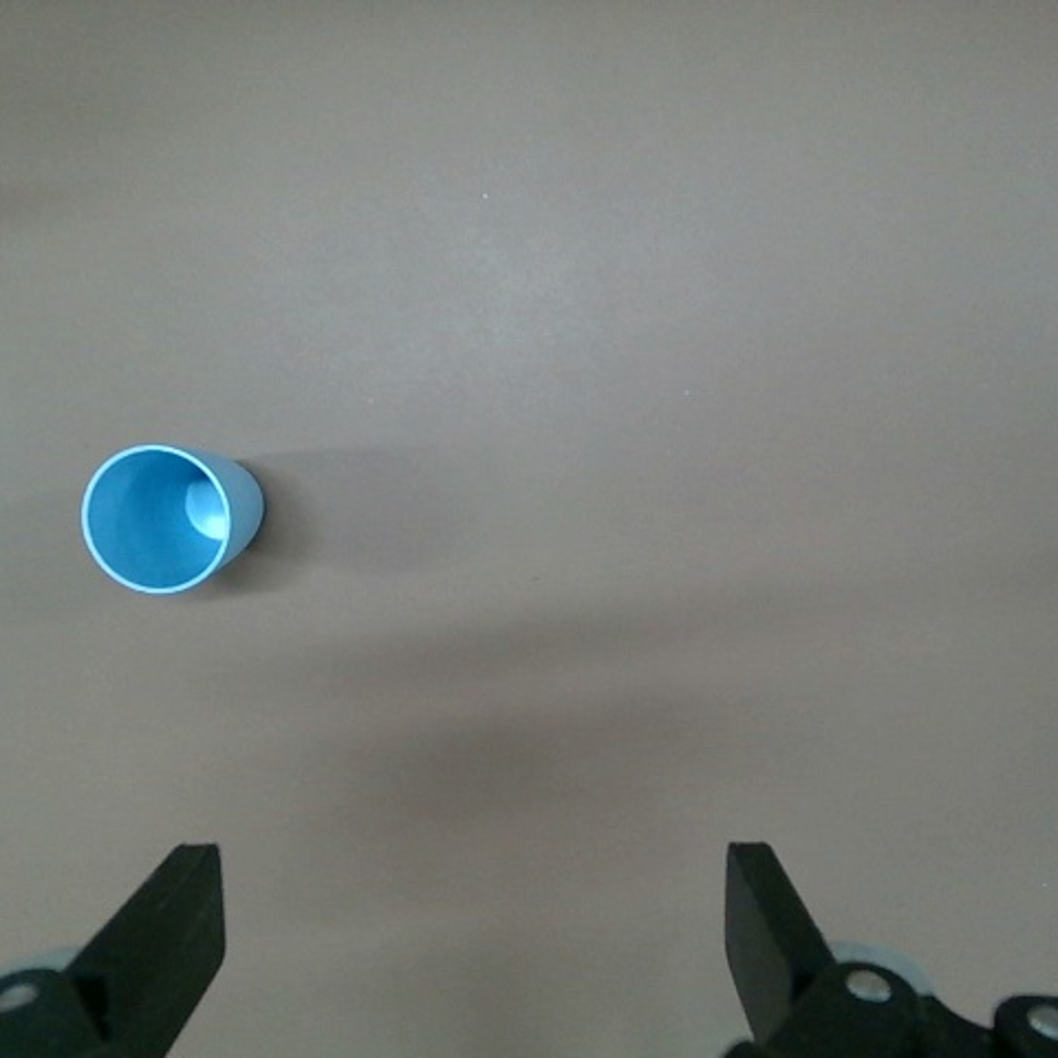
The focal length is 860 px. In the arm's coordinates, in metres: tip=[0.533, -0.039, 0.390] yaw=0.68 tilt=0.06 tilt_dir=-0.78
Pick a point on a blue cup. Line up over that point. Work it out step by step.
Blue cup: at (168, 512)
Where the gripper would land: (511, 541)
Gap right in the picture ≈ -0.216 m
Gap up in the picture ≈ 0.027 m
Picture right, in the arm's axes = (cos(yaw), sin(yaw)) = (cos(0.68), sin(0.68)) = (0.778, 0.629)
Picture up, in the arm's axes = (-sin(yaw), cos(yaw)) = (-0.629, 0.778)
Move = gap right × picture right + gap up × picture up = -0.216 × (0.778, 0.629) + 0.027 × (-0.629, 0.778) = (-0.185, -0.115) m
Target = tip + move = (0.533, -0.039) + (-0.185, -0.115) = (0.348, -0.154) m
Distance to move = √((-0.185)² + (-0.115)²) = 0.218 m
Lined up before moving (within 0.02 m)? 0.218 ≥ 0.02, so no
